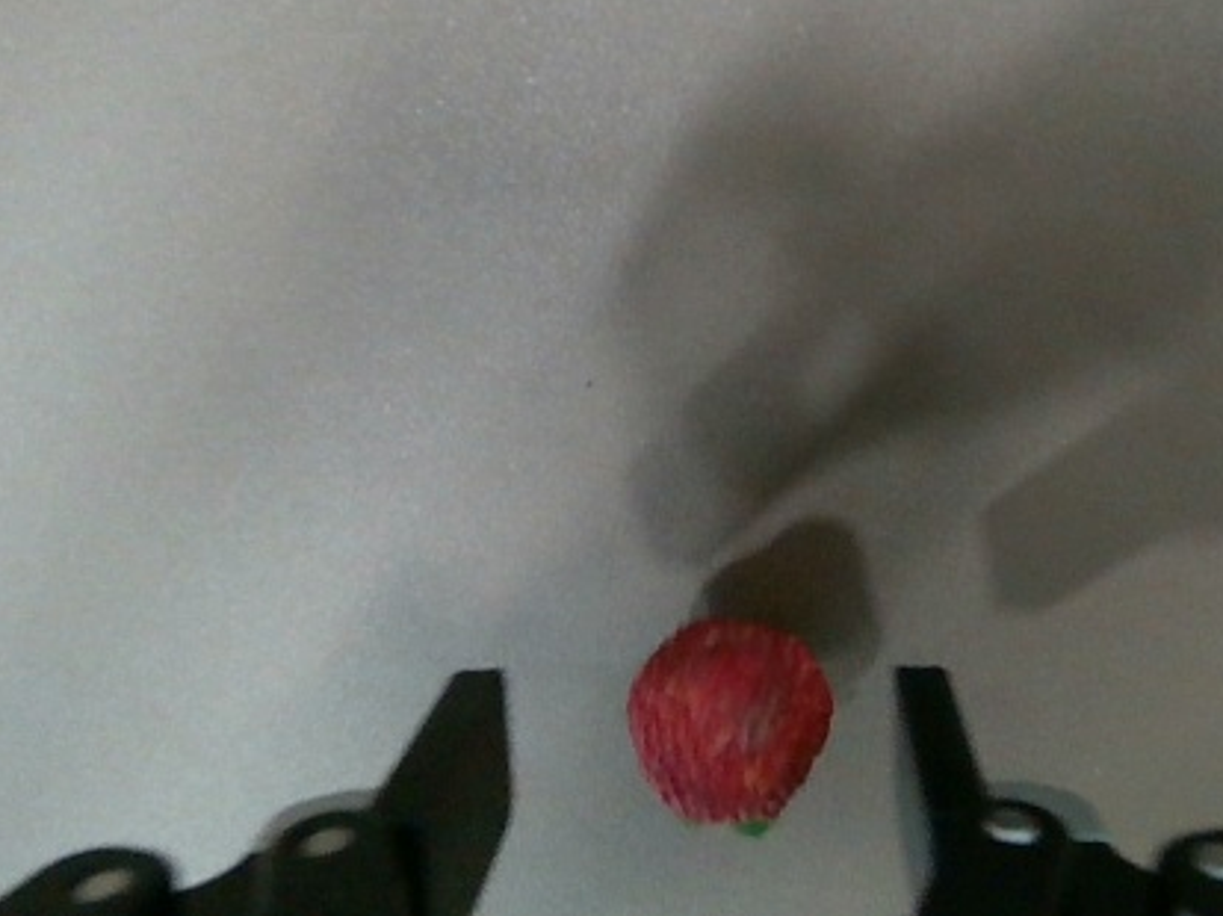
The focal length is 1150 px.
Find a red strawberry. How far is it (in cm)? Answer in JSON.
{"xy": [731, 704], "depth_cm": 15.4}
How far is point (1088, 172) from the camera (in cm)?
13.9
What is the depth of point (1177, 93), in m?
0.13
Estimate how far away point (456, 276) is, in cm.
15.9
